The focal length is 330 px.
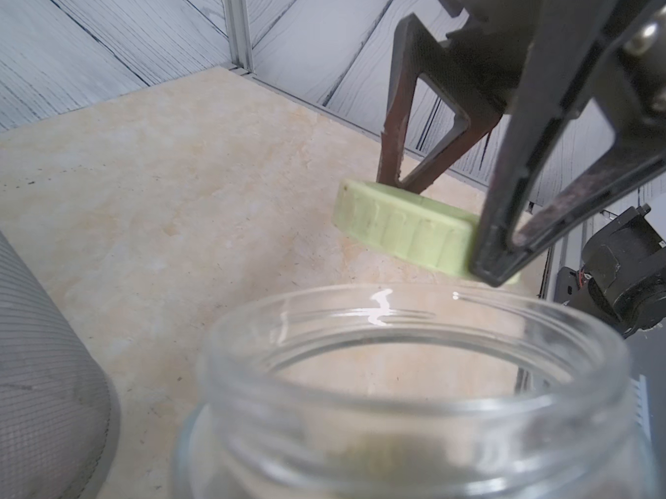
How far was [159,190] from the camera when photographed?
1.533 ft

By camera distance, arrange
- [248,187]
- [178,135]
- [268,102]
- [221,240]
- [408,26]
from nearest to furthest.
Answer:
[408,26]
[221,240]
[248,187]
[178,135]
[268,102]

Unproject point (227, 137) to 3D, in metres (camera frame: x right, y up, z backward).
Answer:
(-0.155, 0.160, -0.568)

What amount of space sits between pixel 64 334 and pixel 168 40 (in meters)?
0.58

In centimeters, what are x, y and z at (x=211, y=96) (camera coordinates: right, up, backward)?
(-20.0, 24.6, -65.0)

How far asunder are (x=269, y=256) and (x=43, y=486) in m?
0.24

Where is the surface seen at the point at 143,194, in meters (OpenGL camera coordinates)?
(-0.222, 0.060, -0.461)

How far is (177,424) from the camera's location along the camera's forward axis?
28.0 cm

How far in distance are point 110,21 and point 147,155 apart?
8.94 inches

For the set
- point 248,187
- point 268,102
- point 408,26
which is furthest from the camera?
point 268,102

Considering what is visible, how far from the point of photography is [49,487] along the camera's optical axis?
214 mm

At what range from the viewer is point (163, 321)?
342mm

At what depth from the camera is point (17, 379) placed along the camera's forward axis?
193 mm

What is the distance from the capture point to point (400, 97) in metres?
0.15

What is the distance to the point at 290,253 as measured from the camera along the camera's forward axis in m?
0.41

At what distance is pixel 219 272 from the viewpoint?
1.267 feet

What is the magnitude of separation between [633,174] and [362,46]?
0.66 meters

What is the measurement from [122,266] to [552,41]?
40.9cm

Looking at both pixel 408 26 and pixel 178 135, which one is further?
pixel 178 135

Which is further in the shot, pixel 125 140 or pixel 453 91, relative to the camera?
pixel 125 140

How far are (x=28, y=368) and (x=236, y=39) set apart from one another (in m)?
0.70

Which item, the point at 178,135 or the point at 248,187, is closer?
the point at 248,187

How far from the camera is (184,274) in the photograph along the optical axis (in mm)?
382
